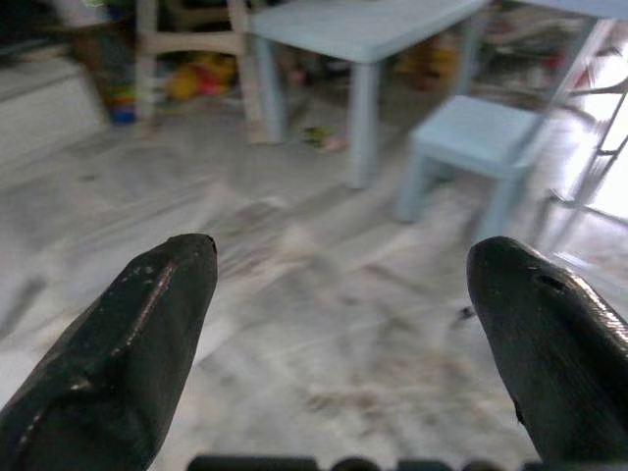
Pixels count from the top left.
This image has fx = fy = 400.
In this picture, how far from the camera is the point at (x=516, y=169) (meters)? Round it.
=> 0.94 m
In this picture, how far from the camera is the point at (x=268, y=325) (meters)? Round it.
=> 0.97 m
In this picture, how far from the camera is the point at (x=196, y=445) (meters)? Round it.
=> 0.80 m
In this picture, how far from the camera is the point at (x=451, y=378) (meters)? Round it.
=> 0.88 m
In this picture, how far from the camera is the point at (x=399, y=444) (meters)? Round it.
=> 0.80 m
